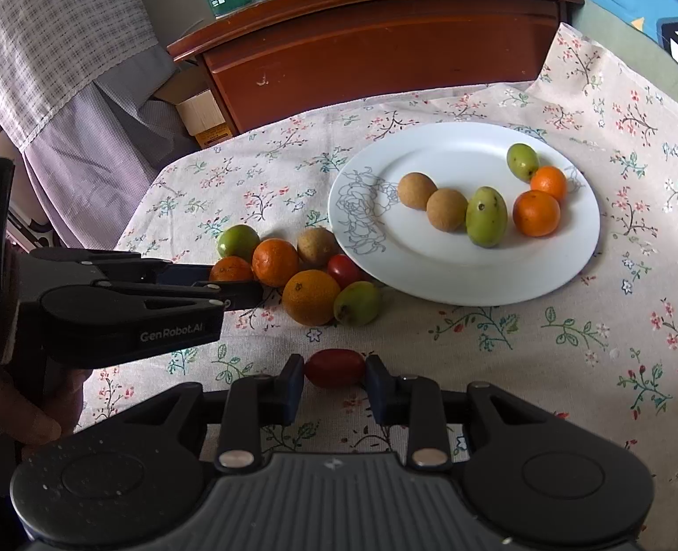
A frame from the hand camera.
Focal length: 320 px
**Looking from the camera, how much further away is the spot at (297, 45) than the small oblong red tomato at (335, 367)?**
166 mm.

**Which of the spot at (381, 110) and the spot at (590, 264) is at the greater distance from the camera?**
The spot at (381, 110).

**I want to know how far the spot at (160, 321) is from the camera.**
113 mm.

